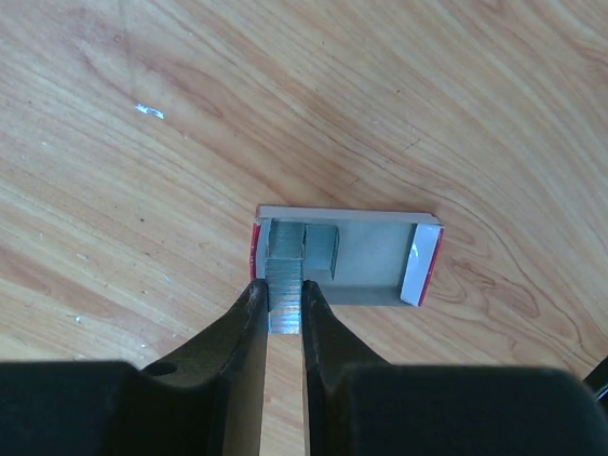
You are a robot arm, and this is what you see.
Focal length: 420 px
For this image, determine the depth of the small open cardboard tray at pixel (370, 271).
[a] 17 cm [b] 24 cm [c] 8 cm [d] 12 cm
[a] 17 cm
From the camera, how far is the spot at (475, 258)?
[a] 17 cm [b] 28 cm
[a] 17 cm
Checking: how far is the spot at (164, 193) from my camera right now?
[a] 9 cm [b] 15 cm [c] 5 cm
[b] 15 cm
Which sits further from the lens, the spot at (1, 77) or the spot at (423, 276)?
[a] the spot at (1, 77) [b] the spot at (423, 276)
[b] the spot at (423, 276)
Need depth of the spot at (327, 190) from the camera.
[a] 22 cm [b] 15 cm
[b] 15 cm
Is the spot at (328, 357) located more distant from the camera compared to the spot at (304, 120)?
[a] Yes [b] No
[b] No
